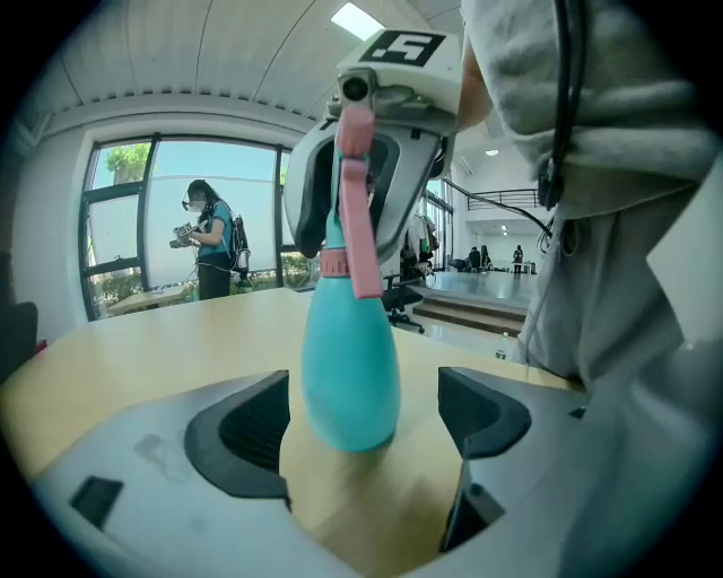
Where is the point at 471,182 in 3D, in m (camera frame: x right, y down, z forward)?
(5.040, -5.121, 6.629)

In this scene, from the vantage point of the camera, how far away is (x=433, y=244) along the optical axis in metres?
3.877

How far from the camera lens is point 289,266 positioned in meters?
2.442

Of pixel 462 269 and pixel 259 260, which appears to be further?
pixel 462 269

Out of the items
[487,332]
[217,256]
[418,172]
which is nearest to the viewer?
[418,172]

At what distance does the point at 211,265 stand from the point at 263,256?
1179 millimetres

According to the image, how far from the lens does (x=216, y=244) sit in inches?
39.17

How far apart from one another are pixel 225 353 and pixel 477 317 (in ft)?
8.368

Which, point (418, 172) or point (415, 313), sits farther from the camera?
point (415, 313)

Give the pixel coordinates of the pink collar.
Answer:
(336, 261)

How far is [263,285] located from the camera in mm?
2198

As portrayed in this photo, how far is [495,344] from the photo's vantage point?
160.8 centimetres

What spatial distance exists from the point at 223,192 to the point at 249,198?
0.351 metres

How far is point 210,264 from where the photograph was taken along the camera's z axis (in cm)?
100.5

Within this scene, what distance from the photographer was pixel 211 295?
104.3 centimetres

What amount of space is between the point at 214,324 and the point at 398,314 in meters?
1.882

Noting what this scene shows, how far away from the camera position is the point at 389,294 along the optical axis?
201.0 centimetres

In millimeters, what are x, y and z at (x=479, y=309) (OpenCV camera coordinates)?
(1631, 300, 2192)
